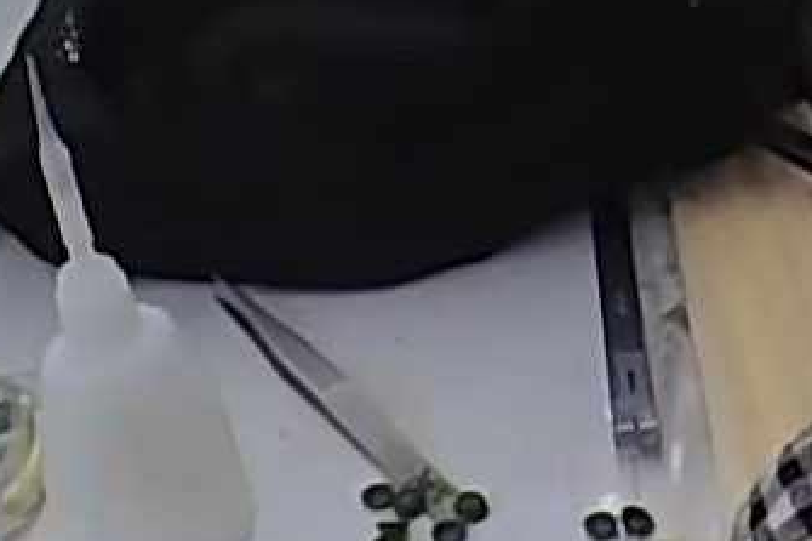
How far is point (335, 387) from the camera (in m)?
0.439
